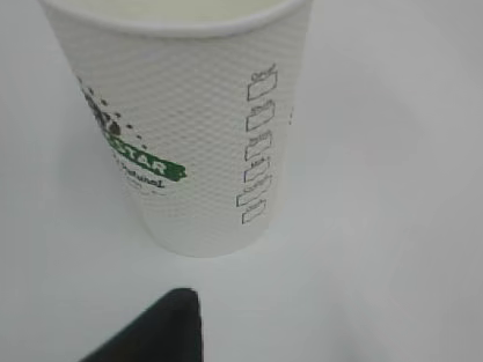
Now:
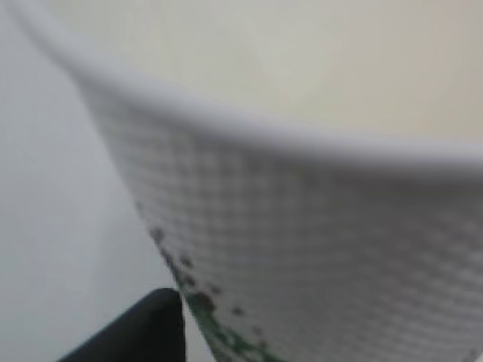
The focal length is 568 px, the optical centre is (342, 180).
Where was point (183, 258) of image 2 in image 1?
[102, 100]
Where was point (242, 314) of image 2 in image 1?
[131, 127]
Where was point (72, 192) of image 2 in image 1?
[33, 130]
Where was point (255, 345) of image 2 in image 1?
[141, 149]
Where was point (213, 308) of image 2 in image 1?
[119, 129]
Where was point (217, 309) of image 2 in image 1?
[121, 129]
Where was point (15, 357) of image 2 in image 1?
[9, 220]
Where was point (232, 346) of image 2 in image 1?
[132, 159]
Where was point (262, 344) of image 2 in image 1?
[143, 146]
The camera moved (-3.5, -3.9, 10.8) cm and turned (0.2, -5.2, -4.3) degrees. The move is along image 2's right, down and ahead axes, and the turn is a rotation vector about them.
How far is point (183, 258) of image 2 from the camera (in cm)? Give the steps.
In image 1: (102, 100)
Lens distortion: small
Corrected for the turn = (102, 100) rotated by (-0.2, 5.2, 4.3) degrees = (167, 89)
Parallax in y = 89 − 258 = -169 px
Pixels from centre = 89 − 180 = -91 px
Depth = (focal length × move down − pixels from centre × move ahead) / parallax = (568 × (-3.9) − (-91) × 10.8) / (-169) = (-2215.2 − (-982.8)) / (-169) = -1232.4 / (-169) = 7.3 cm
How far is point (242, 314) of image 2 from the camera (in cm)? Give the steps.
In image 1: (131, 127)
Lens distortion: small
Corrected for the turn = (131, 127) rotated by (-0.2, 5.2, 4.3) degrees = (192, 117)
Parallax in y = 117 − 314 = -197 px
Pixels from centre = 117 − 180 = -63 px
Depth = (focal length × move down − pixels from centre × move ahead) / parallax = (568 × (-3.9) − (-63) × 10.8) / (-197) = (-2215.2 − (-680.4)) / (-197) = -1534.8 / (-197) = 7.8 cm
